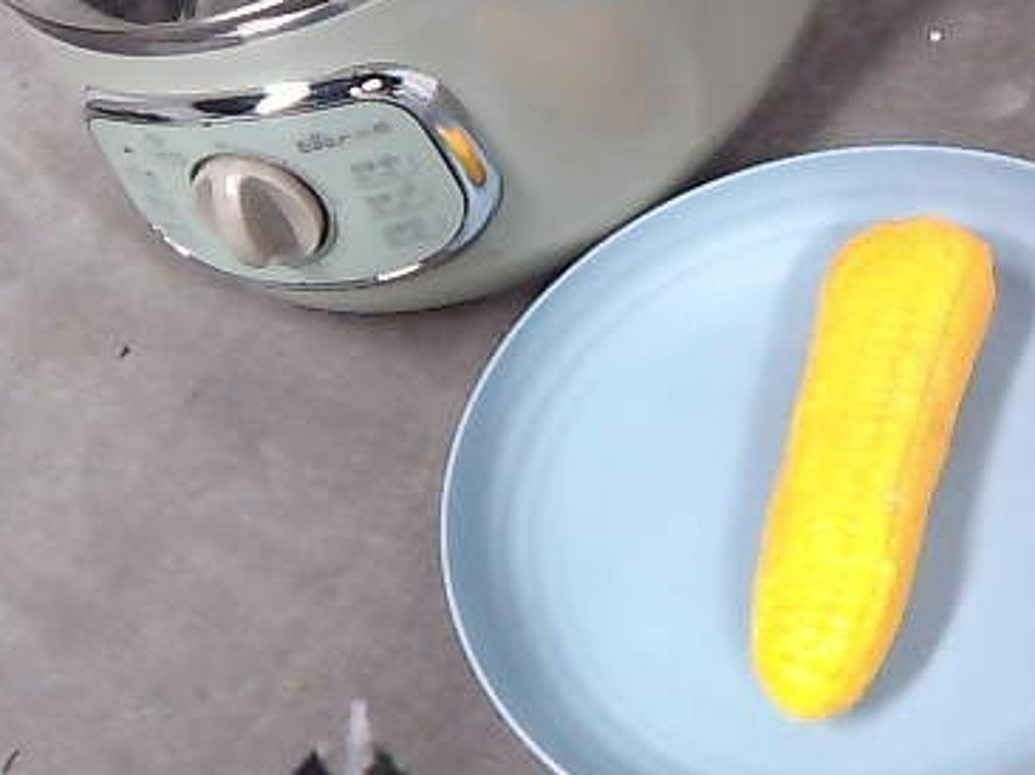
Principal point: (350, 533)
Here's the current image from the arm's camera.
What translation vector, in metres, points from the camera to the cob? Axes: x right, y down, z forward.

(0.123, -0.017, 0.299)

